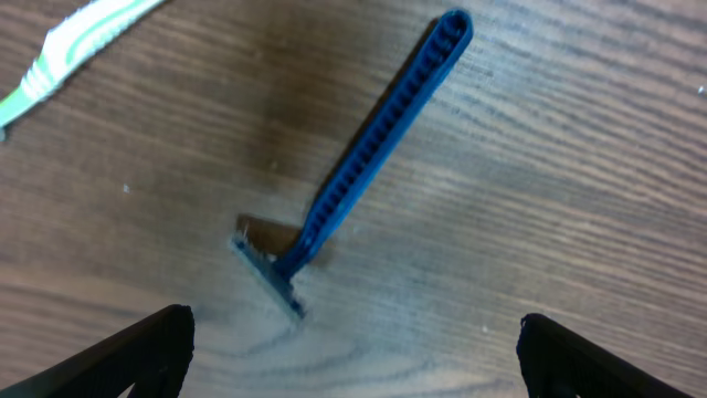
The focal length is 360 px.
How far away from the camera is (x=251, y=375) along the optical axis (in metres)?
0.159

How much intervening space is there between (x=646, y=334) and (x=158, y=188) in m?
0.203

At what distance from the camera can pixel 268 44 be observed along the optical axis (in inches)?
4.70

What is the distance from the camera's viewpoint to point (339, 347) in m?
0.153

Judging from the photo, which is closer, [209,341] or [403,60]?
[403,60]

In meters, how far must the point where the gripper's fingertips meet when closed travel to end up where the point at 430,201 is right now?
0.058

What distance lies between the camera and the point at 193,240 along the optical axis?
5.55 inches

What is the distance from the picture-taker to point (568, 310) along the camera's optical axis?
0.143 m

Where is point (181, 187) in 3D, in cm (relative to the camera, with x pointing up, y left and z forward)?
(0.5, 6.5, 13.5)

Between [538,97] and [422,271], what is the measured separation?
0.245 feet

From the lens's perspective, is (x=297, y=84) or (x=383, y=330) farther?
(x=383, y=330)

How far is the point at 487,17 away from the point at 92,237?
6.59 inches

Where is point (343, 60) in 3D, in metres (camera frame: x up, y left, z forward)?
(0.047, 0.004, 0.120)

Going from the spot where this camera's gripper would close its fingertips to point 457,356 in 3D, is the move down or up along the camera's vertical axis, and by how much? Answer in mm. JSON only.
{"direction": "down", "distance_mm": 33}

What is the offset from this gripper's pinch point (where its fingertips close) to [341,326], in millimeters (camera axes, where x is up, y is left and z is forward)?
(-19, 4, 54)

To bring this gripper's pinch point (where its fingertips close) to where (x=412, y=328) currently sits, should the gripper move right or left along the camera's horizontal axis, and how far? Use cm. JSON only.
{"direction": "right", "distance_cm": 2.5}

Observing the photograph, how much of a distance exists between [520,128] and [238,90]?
0.324ft

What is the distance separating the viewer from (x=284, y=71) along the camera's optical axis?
0.399 feet

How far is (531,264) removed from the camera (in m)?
0.138

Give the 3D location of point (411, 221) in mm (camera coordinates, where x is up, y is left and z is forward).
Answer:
(-8, -21, 135)

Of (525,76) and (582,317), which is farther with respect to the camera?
(582,317)

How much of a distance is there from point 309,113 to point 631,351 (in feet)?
0.531

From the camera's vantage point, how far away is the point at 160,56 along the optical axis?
0.122 metres

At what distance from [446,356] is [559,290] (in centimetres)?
5.3

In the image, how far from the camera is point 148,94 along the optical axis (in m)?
0.125
